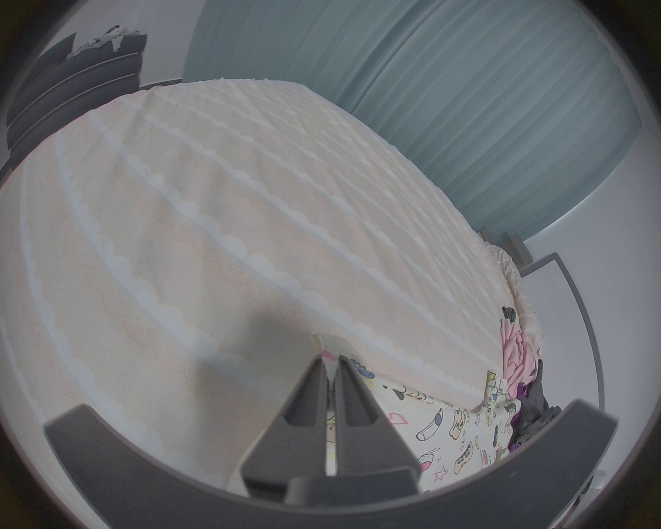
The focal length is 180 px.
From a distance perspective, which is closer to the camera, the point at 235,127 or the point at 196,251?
the point at 196,251

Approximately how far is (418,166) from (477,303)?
1.037m

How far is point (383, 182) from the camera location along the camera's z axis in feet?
1.263

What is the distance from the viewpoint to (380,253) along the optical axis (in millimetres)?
241

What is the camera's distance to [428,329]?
0.719ft

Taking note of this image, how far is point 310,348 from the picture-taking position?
0.436 ft

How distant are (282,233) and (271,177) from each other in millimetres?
88

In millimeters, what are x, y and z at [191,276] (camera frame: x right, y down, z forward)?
(-103, 9, 112)

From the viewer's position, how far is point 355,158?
379mm

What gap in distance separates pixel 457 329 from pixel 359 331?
0.222 metres

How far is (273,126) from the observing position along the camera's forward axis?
27.7 centimetres

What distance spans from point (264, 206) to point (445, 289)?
0.329m

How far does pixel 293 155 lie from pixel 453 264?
1.396 ft

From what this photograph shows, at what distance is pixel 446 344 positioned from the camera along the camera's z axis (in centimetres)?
22.5

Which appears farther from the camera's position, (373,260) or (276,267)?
(373,260)

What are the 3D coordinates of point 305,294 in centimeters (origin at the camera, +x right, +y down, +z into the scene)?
(-2.1, 2.6, 15.5)

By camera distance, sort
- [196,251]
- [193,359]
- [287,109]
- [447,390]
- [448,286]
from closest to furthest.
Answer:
[193,359]
[196,251]
[447,390]
[448,286]
[287,109]

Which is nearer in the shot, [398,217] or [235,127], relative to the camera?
[235,127]

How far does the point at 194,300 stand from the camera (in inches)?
4.18

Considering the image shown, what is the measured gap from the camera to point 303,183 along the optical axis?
23.1 cm

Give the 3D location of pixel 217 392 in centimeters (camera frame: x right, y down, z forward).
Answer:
(-7.1, 8.1, 8.7)

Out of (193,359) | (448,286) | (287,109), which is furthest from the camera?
(287,109)

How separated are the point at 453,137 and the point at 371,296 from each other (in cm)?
126.7
